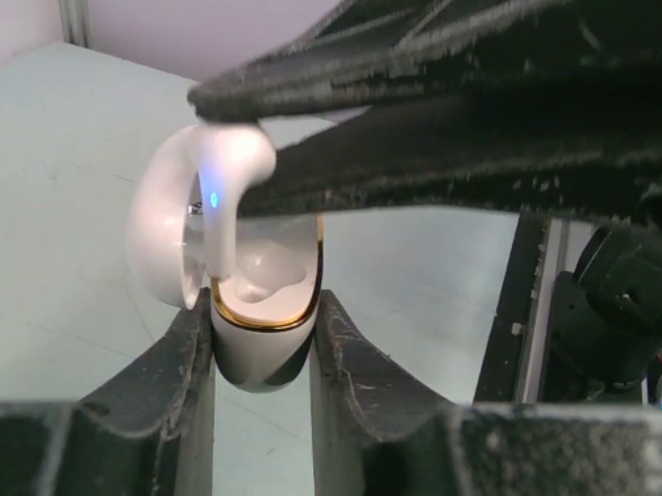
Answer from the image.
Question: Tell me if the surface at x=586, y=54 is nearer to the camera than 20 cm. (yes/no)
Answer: yes

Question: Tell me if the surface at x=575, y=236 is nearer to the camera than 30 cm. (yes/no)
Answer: no

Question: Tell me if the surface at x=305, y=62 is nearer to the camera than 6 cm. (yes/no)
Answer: no

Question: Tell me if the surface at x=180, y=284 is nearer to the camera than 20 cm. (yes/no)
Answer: yes

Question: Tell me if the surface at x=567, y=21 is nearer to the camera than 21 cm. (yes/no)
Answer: yes

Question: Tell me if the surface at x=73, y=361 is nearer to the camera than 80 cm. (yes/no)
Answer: yes

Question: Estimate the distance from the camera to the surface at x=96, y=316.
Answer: about 43.3 cm

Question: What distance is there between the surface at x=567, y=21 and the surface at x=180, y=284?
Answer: about 7.7 cm

